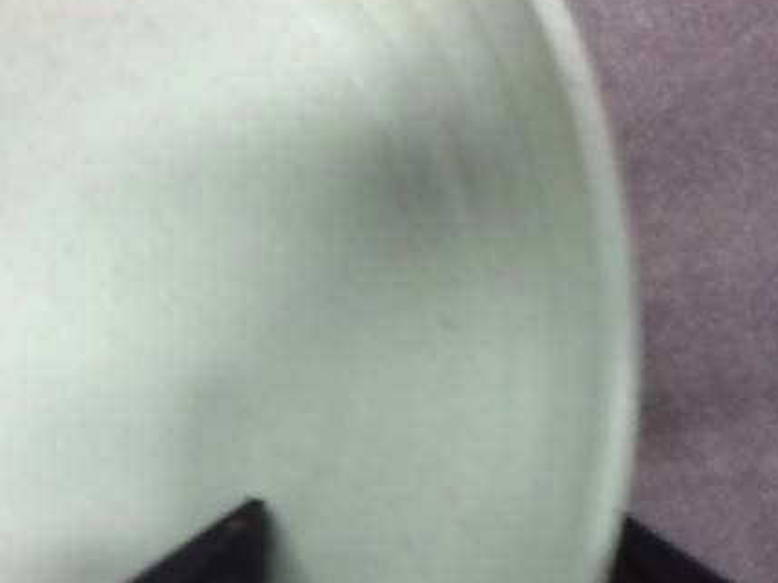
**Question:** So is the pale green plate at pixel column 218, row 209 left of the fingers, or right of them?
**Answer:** The answer is left.

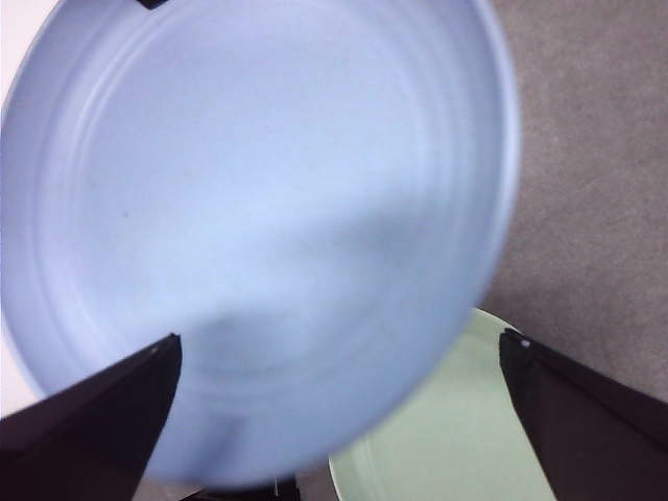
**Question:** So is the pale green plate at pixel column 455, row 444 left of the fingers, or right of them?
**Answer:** The answer is right.

